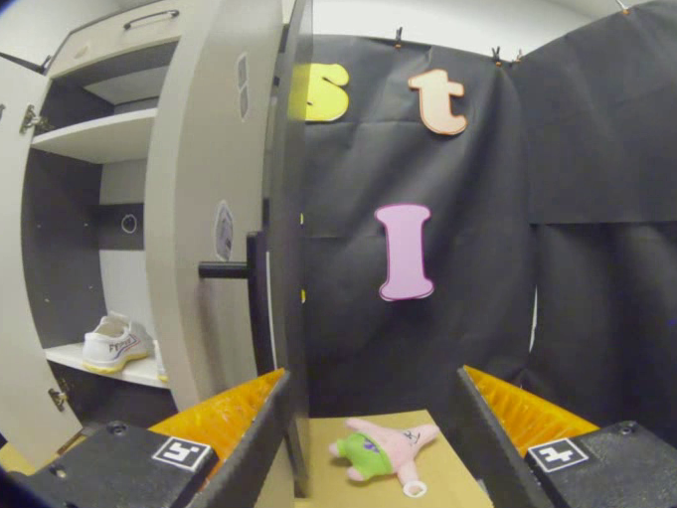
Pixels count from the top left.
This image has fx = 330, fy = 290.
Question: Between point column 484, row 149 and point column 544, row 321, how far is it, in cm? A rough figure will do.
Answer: I get 66cm.

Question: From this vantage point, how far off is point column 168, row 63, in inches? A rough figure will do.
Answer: Somewhere near 16in.

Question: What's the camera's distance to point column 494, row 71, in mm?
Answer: Approximately 837mm.

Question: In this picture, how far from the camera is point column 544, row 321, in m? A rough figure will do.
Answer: I'd say 0.84m.

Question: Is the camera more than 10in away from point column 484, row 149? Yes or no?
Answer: Yes

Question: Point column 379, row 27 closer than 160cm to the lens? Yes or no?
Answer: Yes

